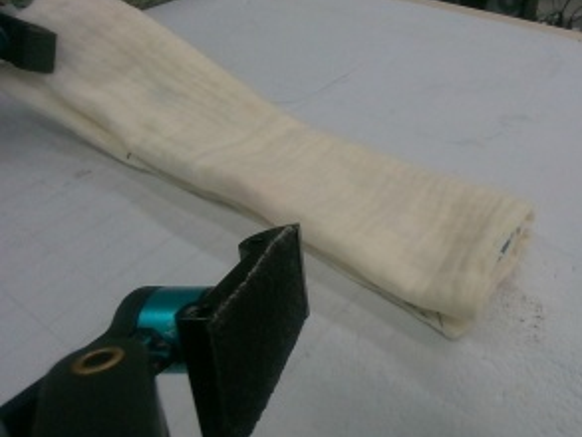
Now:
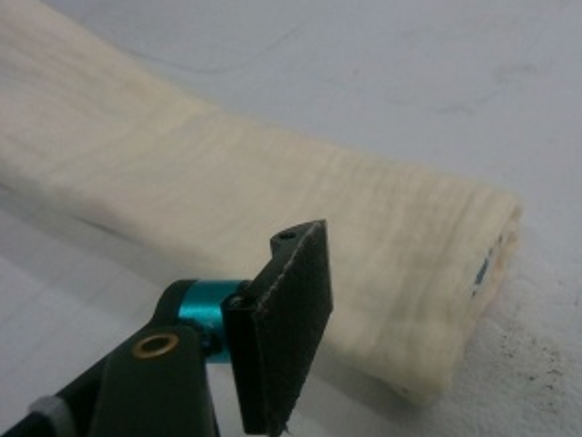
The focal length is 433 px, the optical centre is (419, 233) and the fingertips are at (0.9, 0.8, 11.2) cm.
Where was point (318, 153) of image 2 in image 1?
[386, 164]
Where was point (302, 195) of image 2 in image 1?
[375, 190]
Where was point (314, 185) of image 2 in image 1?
[383, 185]
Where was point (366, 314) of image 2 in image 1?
[421, 270]
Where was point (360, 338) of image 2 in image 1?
[417, 283]
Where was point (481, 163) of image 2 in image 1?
[490, 181]
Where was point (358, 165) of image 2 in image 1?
[416, 175]
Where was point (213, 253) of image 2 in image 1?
[314, 219]
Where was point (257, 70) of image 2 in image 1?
[315, 104]
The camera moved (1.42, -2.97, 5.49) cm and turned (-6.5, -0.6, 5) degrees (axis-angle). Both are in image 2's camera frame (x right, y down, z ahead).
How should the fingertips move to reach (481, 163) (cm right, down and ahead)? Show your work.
Same point in image 1: (490, 181)
Lens distortion: small
Corrected for the turn = (490, 181) rotated by (6.5, 0.6, -5) degrees = (489, 124)
Disparity in y = 124 − 163 = -39 px
Pixels from centre = 124 − 233 = -109 px
Depth = (focal length × move down − pixels from centre × move ahead) ÷ disparity = (433 × (-2.97) − (-109) × 5.49) ÷ (-39) = (-1286.01 − (-598.41)) ÷ (-39) = -687.6 ÷ (-39) = 17.6 cm
Right of the camera = (x − centre x) × depth ÷ focal length = (481 − 419) × 17.6 ÷ 433 = 2.5 cm
Down from the camera = (y − centre y) × depth ÷ focal length = (163 − 233) × 17.6 ÷ 433 = -2.8 cm
From the fingertips = (right, down, depth) − fingertips = (2.5, -2.8, 17.6) − (0.9, 0.8, 11.2) = (1.6, -3.6, 6.4) cm
Would closing now pinch that exact spot? no
